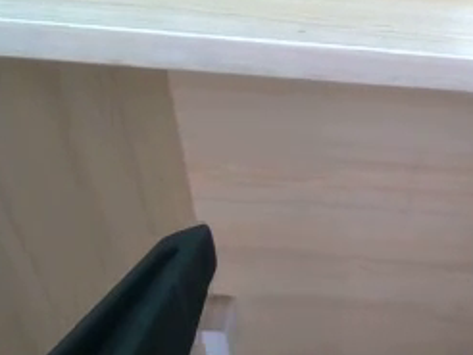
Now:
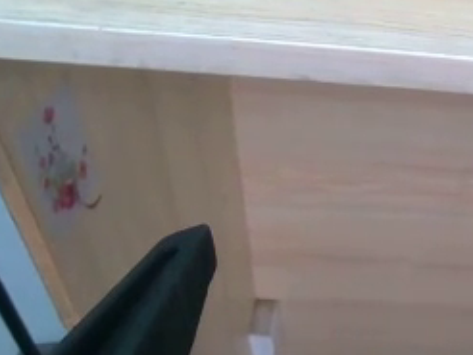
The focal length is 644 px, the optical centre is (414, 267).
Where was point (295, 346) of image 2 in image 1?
[250, 343]
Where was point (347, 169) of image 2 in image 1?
[291, 165]
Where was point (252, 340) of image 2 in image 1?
[206, 337]
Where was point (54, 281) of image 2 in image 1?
out of view
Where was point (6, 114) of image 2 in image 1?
out of view
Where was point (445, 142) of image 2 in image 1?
[387, 138]
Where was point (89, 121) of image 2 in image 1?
out of view
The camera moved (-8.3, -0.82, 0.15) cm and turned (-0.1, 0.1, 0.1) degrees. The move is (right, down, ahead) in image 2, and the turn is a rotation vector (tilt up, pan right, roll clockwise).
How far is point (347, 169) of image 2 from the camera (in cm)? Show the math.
Same point in image 1: (291, 165)
Lens distortion: small
Without the rotation = (291, 165) rotated by (0.1, -0.1, -0.1) degrees = (290, 164)
Shift in x = 290 - 347 = -57 px
Pixels from centre = 290 - 414 = -124 px
Depth = (focal length * move right - pixels from centre * move ahead) / shift = (644 * (-8.3) - (-124) * 0.15) / (-57) = (-5345.2 - (-18.6)) / (-57) = -5326.6 / (-57) = 93.4 cm
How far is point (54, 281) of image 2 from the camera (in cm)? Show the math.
Same point in image 1: out of view, so can't triangulate
Depth: about 39.7 cm
